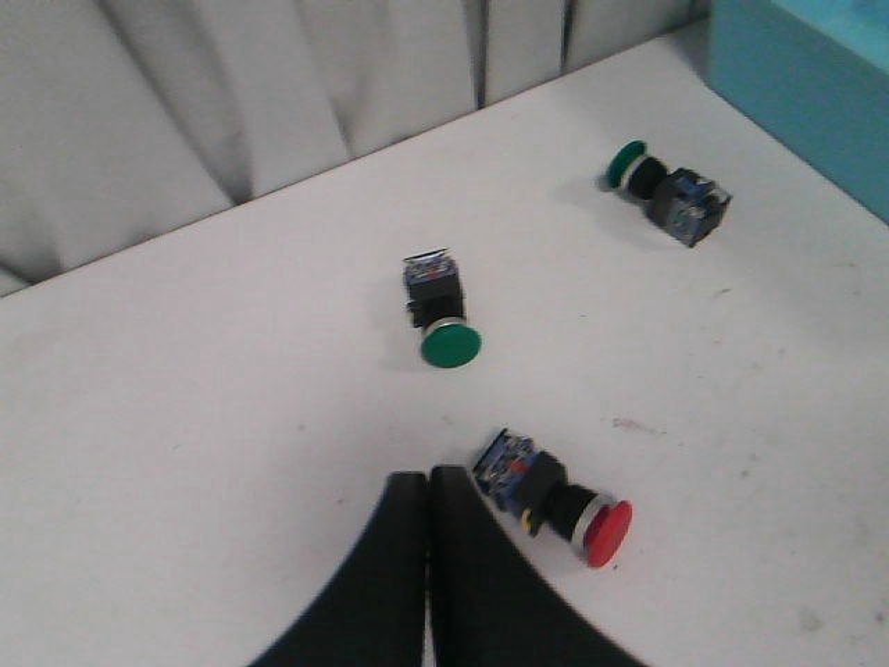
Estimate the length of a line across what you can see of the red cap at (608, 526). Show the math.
Actual size ≈ 3.5 cm
Edge pixels: (590, 564), (621, 502)
Size in the image = √((621 - 590)² + (564 - 502)²) = 69 px
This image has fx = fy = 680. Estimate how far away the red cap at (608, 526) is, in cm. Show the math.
Distance = focal length · actual size / size in the image = 680 · 3.5 / 69 = 34.5 cm
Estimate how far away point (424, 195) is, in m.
0.540
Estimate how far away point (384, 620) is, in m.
0.068
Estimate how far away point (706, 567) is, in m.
0.355
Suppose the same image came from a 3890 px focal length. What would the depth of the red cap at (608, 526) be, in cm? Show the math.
Distance = focal length · actual size / size in the image = 3890 · 3.5 / 69 = 197.3 cm
